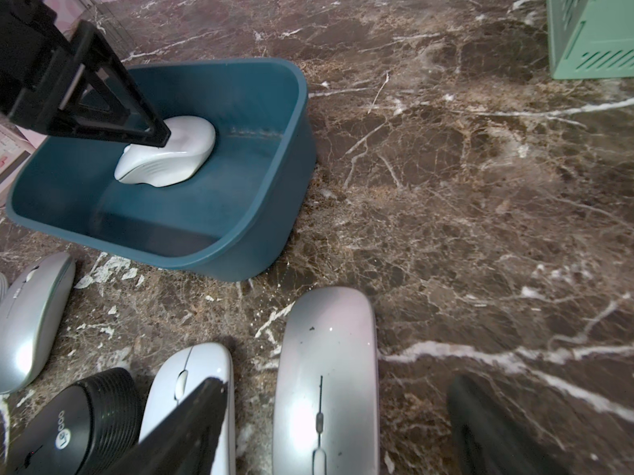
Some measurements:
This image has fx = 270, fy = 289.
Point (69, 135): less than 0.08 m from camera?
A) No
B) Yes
A)
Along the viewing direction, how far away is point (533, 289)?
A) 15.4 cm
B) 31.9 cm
A)
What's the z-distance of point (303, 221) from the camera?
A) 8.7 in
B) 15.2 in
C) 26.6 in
A)
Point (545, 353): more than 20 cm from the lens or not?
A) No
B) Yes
A)
